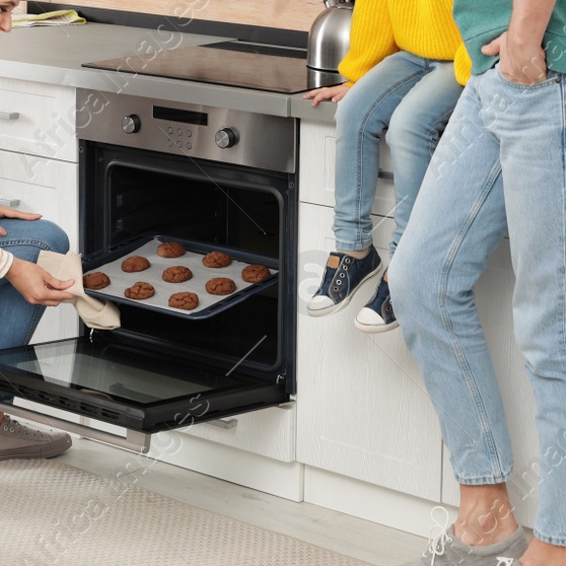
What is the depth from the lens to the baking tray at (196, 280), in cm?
286.5
